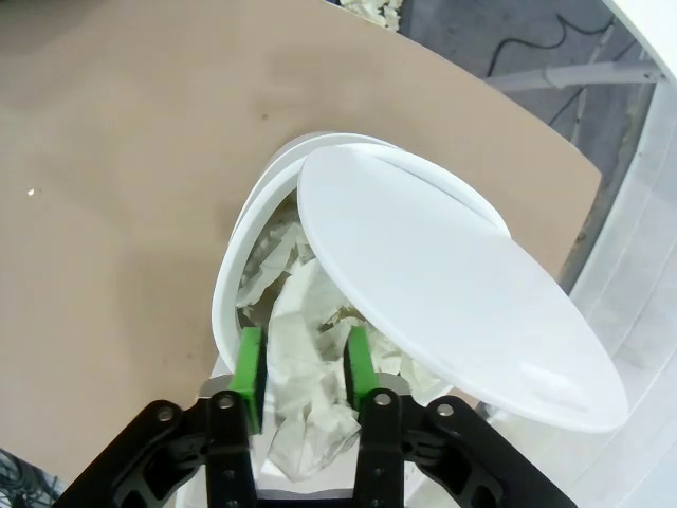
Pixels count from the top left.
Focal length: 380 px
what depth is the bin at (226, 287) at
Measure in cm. 15.5cm
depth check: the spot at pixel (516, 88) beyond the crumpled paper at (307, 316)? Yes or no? Yes
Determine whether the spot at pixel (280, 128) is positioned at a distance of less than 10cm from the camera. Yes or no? No
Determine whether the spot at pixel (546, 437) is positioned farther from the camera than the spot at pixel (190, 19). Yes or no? Yes
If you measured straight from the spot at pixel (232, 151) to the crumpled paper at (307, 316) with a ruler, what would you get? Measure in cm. 16.4cm
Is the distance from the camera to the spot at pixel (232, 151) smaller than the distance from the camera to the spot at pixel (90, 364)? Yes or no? Yes
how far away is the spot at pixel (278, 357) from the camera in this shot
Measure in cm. 13.5cm
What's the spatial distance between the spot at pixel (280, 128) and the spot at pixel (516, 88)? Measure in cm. 84.6cm
